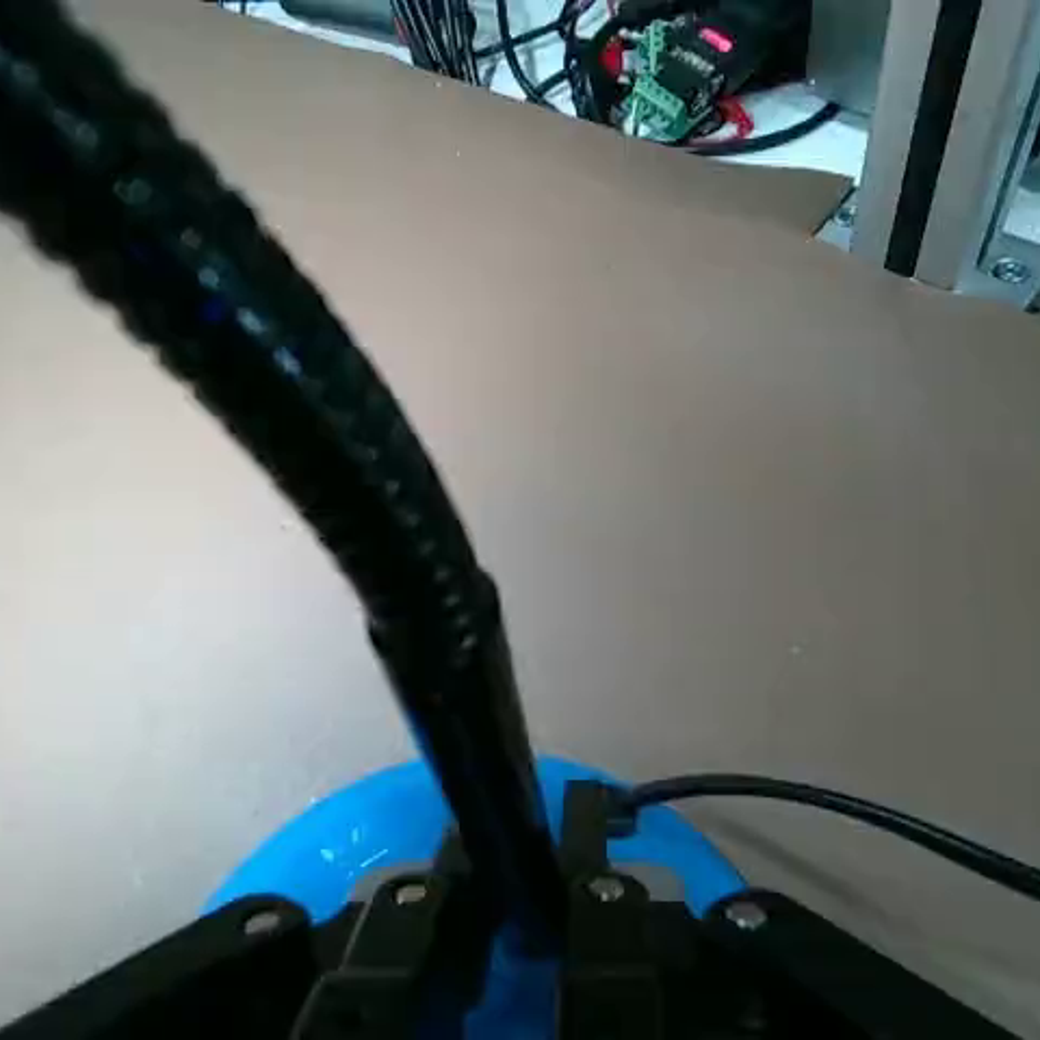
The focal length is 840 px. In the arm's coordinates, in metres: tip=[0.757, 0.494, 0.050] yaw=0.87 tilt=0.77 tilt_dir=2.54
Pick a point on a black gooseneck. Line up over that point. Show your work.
Black gooseneck: at (319, 432)
Spot straight below the gripper: (563, 875)
Error right in the image ≈ 0.004 m
Error up in the image ≈ -0.015 m (as if seen from straight overhead; perspective puts the point's pixel above the landing spot)
Image right, in the arm's axes = (cos(yaw), sin(yaw)) = (cos(0.87), sin(0.87)) = (0.645, 0.764)
Image up, in the arm's axes = (-sin(yaw), cos(yaw)) = (-0.764, 0.645)
Move = error right × image right + error up × image up = 0.004 × (0.645, 0.764) + (-0.015) × (-0.764, 0.645) = (0.014, -0.007) m
New position = tip + move = (0.757, 0.494) + (0.014, -0.007) = (0.771, 0.487) m
Length of the move = √(0.014² + (-0.007)²) = 0.016 m
Already lined up (within 0.02 m)? 0.016 < 0.02, so yes
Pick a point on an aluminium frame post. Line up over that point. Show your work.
Aluminium frame post: at (947, 133)
Spot straight below the gripper: (563, 875)
Error right in the image ≈ 0.114 m
Error up in the image ≈ 0.180 m
Image right, in the arm's axes = (cos(yaw), sin(yaw)) = (cos(0.87), sin(0.87)) = (0.645, 0.764)
Image up, in the arm's axes = (-sin(yaw), cos(yaw)) = (-0.764, 0.645)
Move = error right × image right + error up × image up = 0.114 × (0.645, 0.764) + 0.180 × (-0.764, 0.645) = (-0.064, 0.203) m
New position = tip + move = (0.757, 0.494) + (-0.064, 0.203) = (0.693, 0.697) m
Length of the move = √((-0.064)² + 0.203²) = 0.213 m
Already lined up (within 0.02 m)? 0.213 ≥ 0.02, so no
